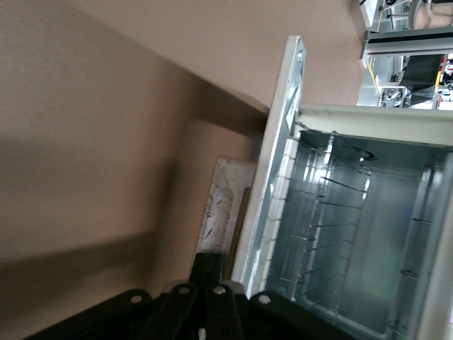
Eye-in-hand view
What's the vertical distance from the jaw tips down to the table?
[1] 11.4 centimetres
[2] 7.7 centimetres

2

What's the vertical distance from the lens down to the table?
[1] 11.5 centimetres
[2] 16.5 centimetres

2

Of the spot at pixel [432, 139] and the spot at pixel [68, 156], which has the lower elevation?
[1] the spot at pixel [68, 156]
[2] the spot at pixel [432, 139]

1

